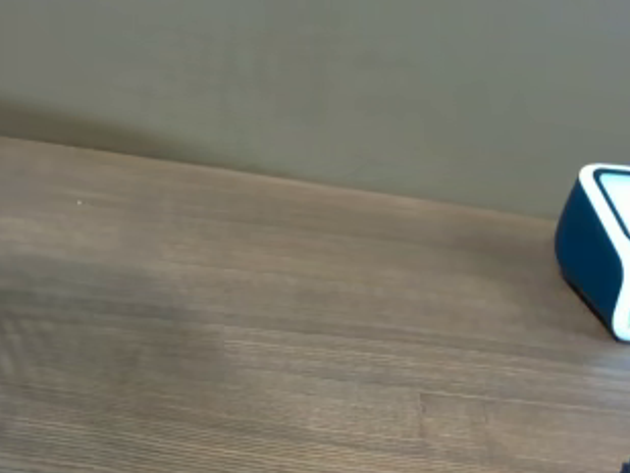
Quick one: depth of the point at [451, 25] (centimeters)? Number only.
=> 55.9
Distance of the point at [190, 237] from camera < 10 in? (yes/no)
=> No.
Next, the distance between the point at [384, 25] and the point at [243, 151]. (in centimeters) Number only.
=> 16.8
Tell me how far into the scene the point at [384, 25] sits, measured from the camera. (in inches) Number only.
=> 22.0
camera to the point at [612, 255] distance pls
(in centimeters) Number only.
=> 45.8
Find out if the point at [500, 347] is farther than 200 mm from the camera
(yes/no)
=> Yes.
